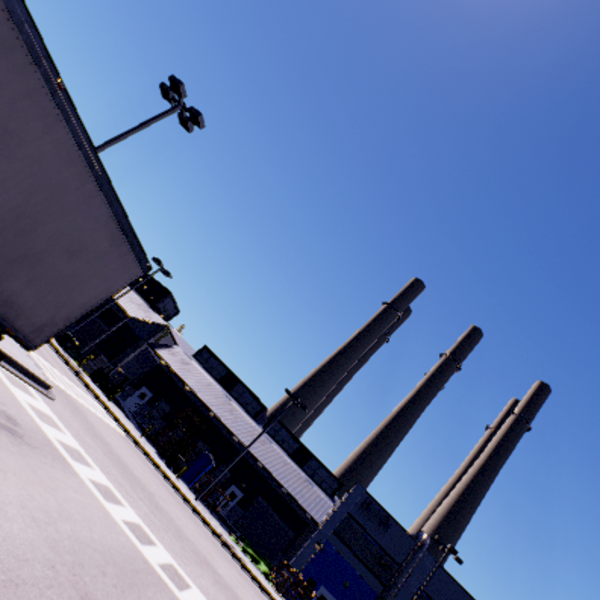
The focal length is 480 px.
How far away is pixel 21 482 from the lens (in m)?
8.83

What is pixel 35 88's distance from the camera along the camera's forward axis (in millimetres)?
7001

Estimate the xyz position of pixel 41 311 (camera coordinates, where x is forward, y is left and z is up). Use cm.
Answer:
(1007, 481, -15)

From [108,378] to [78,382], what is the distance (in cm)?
1240

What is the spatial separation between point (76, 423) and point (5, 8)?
15.7 meters

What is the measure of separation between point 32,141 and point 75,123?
0.64 metres

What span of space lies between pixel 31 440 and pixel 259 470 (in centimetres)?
4267

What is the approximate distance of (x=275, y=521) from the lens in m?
49.9

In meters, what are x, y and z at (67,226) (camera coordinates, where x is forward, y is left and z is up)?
(9.05, 3.97, 1.34)

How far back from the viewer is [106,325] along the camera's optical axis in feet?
171

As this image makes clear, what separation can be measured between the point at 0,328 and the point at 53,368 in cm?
1889

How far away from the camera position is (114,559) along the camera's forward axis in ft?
32.3

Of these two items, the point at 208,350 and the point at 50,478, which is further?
the point at 208,350

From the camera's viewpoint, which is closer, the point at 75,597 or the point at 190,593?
the point at 75,597

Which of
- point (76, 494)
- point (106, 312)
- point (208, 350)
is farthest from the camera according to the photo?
point (208, 350)

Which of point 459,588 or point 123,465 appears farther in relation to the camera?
point 459,588

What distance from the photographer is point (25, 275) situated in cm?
916

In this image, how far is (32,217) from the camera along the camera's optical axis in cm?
844

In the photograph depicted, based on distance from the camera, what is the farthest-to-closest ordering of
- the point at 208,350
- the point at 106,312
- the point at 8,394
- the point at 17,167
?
the point at 208,350
the point at 106,312
the point at 8,394
the point at 17,167

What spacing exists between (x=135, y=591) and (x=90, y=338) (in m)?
45.7

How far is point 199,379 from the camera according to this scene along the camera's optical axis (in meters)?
53.1

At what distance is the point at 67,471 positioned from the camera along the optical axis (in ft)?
39.7

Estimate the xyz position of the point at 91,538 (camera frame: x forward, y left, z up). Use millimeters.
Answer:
(9680, 3641, -4244)
